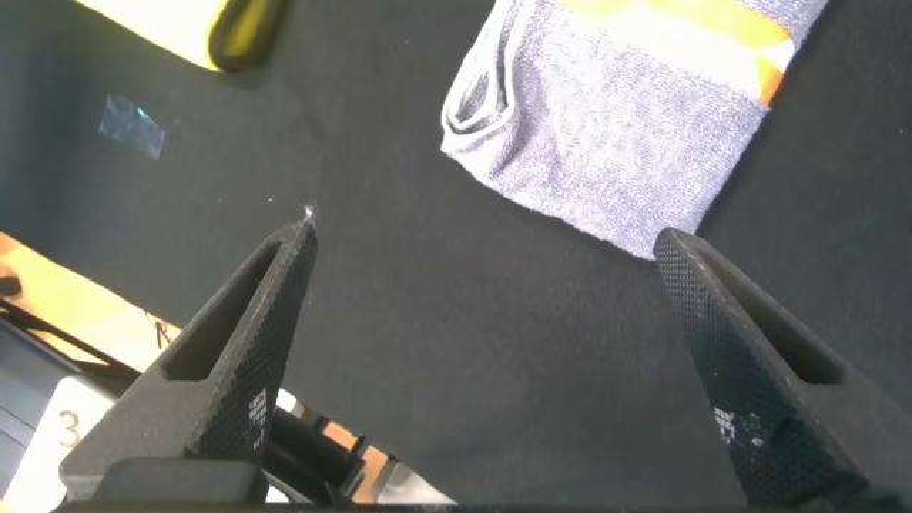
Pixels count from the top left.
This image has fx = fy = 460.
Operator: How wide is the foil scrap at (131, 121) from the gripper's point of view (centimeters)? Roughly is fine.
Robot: 3 cm
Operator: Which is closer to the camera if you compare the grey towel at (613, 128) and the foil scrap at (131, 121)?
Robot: the grey towel
